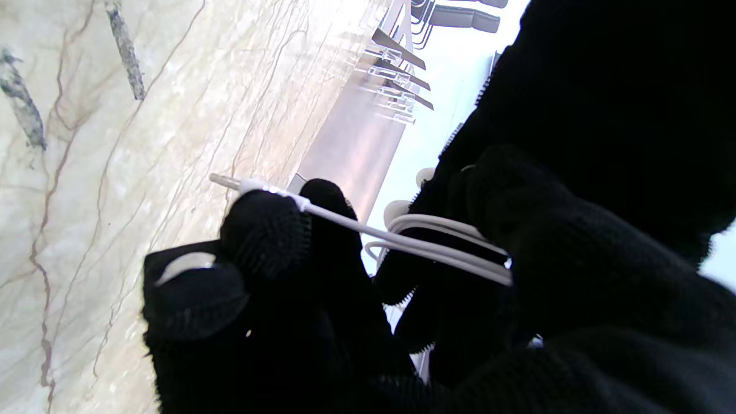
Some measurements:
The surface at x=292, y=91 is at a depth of 38.6 cm.
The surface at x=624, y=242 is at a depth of 5.7 cm.
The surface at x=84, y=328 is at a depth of 20.7 cm.
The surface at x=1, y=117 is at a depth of 12.4 cm.
